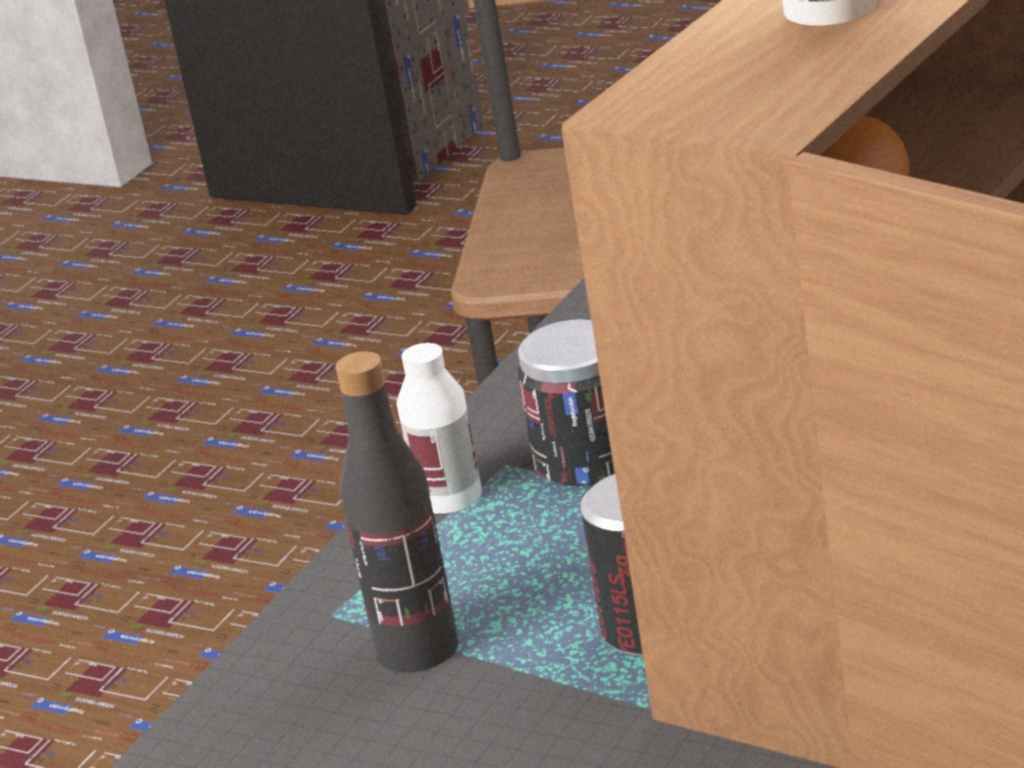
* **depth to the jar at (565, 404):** 1.88 meters
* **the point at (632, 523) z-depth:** 1.57 meters
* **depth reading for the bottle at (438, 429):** 1.89 meters
